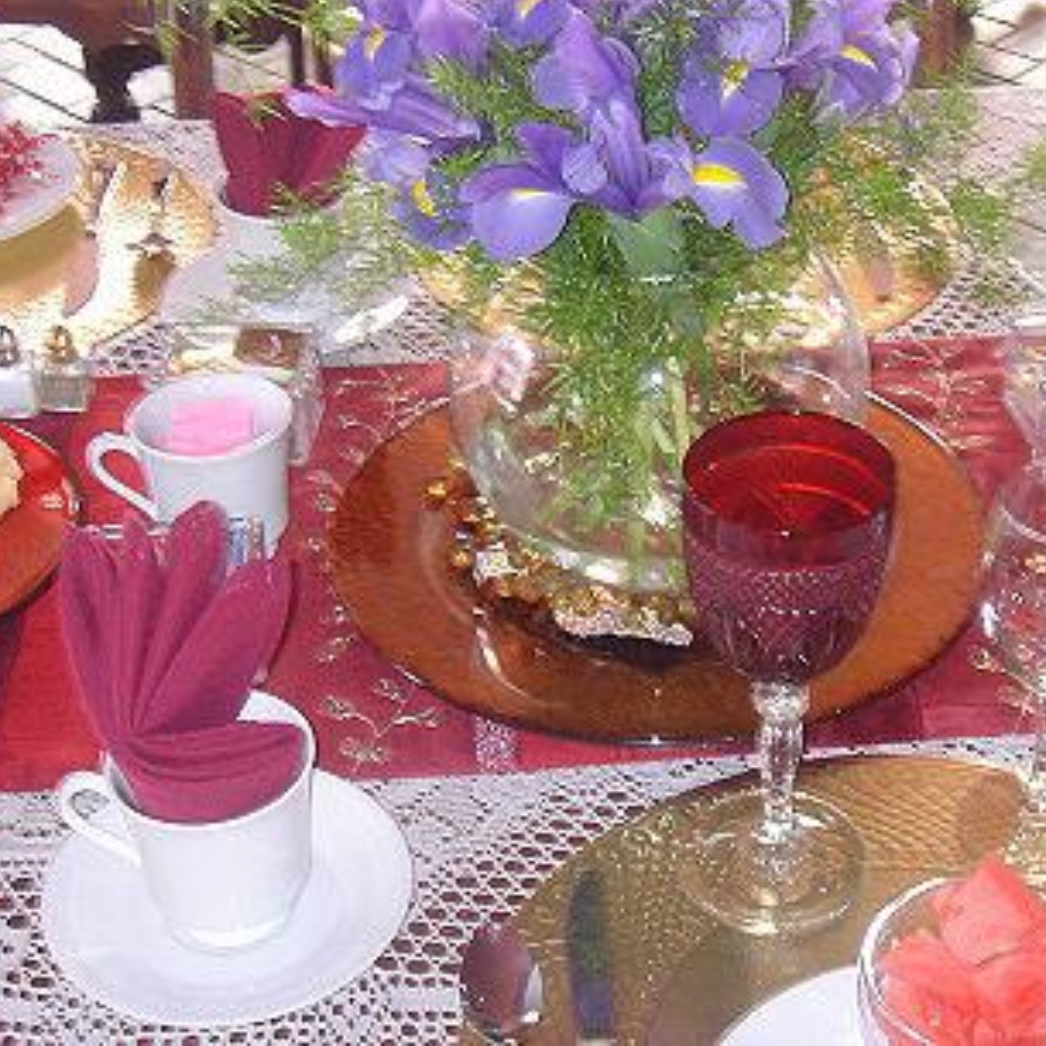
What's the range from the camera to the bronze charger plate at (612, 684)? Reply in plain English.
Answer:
The camera is separated from the bronze charger plate at (612, 684) by 1.50 meters.
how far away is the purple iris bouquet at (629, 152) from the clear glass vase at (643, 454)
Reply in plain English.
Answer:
The clear glass vase at (643, 454) and the purple iris bouquet at (629, 152) sit about 0.19 meters from each other.
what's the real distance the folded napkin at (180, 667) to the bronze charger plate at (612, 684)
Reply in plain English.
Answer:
Measured in 3D, the distance from the folded napkin at (180, 667) to the bronze charger plate at (612, 684) is 0.24 meters.
